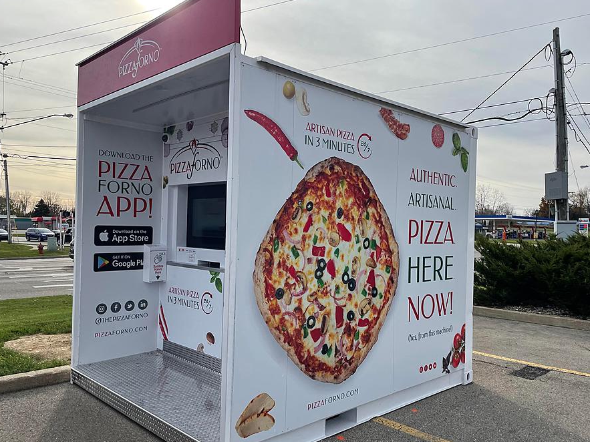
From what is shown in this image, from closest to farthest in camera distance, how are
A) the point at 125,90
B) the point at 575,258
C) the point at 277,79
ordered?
the point at 277,79 < the point at 125,90 < the point at 575,258

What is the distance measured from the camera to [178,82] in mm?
4223

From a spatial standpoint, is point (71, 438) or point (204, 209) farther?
point (204, 209)

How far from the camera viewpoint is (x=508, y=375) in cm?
593

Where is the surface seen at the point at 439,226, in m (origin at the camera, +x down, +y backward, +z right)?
(0.05, -5.38, 1.55)

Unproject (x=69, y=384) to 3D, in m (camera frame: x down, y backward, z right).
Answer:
(1.70, -5.15, -2.33)

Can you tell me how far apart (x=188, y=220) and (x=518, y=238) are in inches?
319

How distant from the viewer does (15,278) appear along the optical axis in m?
17.2

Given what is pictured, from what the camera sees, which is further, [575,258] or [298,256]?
[575,258]

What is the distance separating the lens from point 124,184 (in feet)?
19.0

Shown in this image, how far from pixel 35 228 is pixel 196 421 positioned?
54.4 meters

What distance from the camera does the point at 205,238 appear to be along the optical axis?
5731 mm

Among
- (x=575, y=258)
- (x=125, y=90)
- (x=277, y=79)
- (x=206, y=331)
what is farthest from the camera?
(x=575, y=258)

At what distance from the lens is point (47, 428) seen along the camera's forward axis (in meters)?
4.07

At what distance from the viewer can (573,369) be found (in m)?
6.23

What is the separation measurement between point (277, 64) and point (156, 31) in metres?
1.25

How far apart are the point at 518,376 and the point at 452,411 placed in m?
1.60

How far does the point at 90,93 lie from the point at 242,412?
352 cm

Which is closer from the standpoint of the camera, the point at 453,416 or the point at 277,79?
the point at 277,79

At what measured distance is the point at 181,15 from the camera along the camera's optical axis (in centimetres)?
393

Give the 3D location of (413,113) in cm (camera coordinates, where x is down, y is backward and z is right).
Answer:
(-107, -504, 119)

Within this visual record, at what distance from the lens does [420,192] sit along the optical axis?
16.8 ft

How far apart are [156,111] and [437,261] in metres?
3.37
